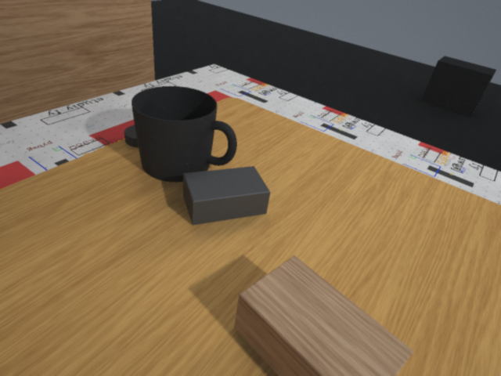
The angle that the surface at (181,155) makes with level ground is 86°.
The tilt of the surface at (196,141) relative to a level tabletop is 87°.
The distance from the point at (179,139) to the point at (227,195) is 7.7 cm.
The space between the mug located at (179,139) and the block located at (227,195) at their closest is 1.7 cm.
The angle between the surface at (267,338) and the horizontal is 90°.
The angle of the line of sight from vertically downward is 54°.
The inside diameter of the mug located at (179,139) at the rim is 8.6 cm.
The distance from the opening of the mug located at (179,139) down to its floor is 7.1 cm.
